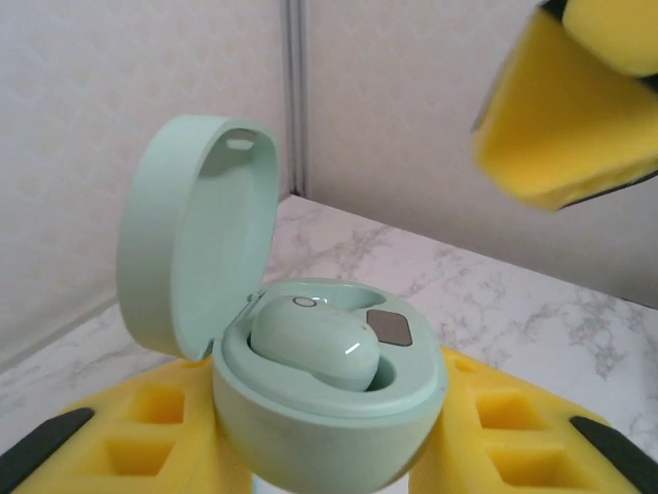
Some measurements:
| point column 472, row 21 vs the mint green charging case seen at column 329, row 413 nearer | The mint green charging case seen at column 329, row 413 |
| point column 407, row 369 camera distance | 6.3 cm |
| point column 34, row 270 depth from viewpoint | 49.9 cm |
